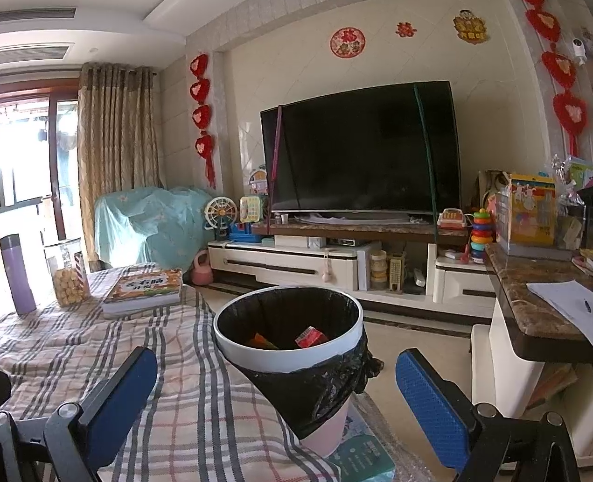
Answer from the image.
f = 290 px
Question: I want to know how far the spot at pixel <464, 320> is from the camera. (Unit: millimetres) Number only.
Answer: 1173

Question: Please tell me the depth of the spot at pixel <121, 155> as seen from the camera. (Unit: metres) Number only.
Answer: 2.362

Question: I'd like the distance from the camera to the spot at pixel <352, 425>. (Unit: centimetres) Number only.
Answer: 42.7

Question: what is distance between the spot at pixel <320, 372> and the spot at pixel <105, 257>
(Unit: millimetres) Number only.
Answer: 2460

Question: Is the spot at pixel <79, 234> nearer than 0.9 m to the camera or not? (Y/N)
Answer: N

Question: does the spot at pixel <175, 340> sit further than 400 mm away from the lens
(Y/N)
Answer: N

